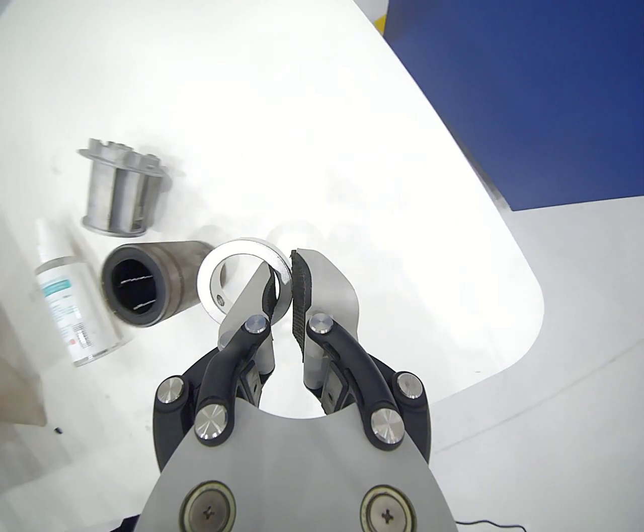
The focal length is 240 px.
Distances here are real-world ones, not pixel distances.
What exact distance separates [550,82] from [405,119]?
0.41m

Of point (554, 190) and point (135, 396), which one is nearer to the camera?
point (135, 396)

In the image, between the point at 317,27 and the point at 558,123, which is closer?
the point at 317,27

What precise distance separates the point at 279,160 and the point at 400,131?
3.65 inches

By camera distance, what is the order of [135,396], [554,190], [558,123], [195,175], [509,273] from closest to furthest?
[509,273]
[195,175]
[135,396]
[558,123]
[554,190]

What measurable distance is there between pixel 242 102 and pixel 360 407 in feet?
0.70

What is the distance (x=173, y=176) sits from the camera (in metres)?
0.20

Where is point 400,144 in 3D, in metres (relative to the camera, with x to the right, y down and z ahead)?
(0.066, -0.082, 0.170)

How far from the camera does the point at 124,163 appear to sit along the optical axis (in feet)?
0.54

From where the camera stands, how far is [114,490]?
0.26 metres

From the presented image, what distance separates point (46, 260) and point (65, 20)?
246 millimetres

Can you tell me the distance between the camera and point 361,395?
0.07 metres

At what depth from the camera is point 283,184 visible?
0.619 feet

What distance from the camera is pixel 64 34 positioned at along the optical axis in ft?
0.69

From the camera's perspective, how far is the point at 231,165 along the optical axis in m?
0.19

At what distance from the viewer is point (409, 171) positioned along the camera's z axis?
0.17 m

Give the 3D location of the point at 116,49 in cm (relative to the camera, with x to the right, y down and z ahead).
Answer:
(-17.4, -19.1, 20.2)

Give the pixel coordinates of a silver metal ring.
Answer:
(240, 248)

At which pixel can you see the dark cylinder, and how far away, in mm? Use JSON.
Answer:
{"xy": [145, 283], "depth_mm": 168}
